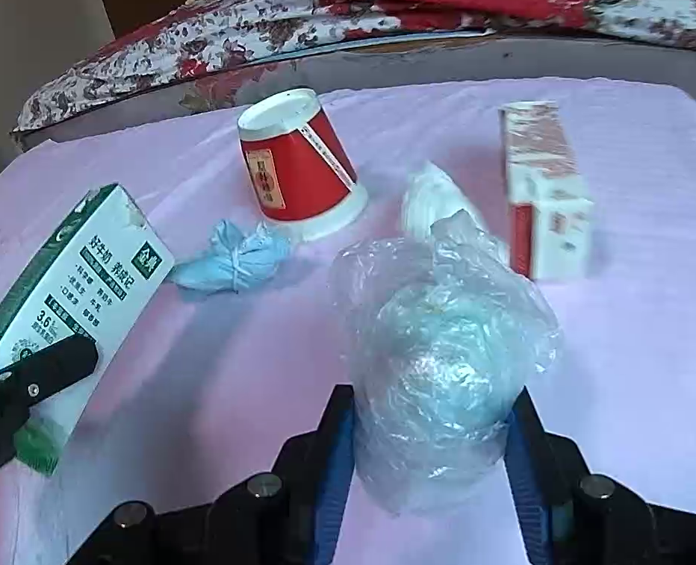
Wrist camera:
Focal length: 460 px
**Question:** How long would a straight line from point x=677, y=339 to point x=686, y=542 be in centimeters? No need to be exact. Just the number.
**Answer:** 14

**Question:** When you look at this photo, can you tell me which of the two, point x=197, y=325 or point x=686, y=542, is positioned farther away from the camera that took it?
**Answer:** point x=197, y=325

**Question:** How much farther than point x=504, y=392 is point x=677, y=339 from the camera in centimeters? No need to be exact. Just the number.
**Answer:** 7

